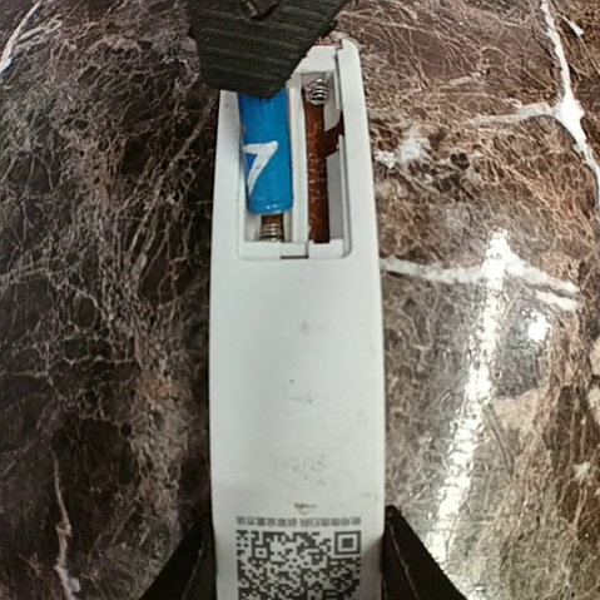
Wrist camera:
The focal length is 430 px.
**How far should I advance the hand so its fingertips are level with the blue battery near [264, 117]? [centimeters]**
3.0

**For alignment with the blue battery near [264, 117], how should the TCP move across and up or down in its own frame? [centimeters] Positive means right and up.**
(-0.8, 8.8)

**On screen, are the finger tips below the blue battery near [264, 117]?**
yes

